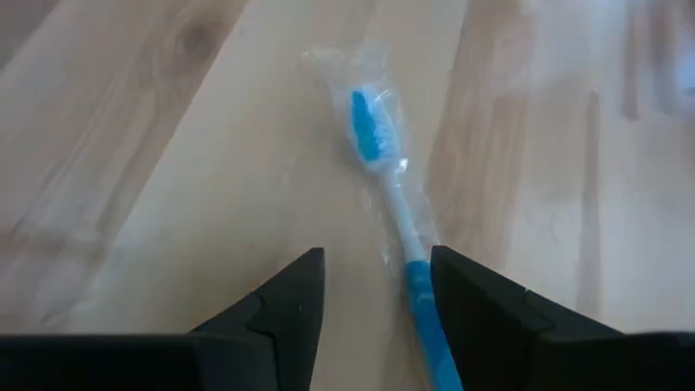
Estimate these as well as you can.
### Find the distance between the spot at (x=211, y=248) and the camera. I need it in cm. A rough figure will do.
10 cm

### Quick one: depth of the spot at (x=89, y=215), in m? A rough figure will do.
0.09 m

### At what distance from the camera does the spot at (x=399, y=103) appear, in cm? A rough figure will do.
15 cm

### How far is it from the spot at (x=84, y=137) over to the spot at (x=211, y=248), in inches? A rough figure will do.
2 in

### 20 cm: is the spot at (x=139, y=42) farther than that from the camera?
no

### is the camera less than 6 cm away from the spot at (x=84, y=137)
no

